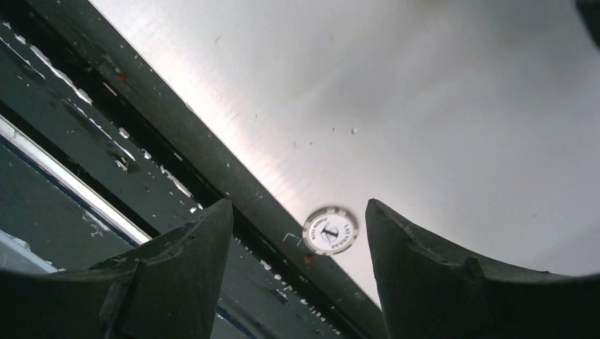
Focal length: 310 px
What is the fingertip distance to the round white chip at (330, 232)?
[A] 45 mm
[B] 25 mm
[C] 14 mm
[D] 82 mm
[D] 82 mm
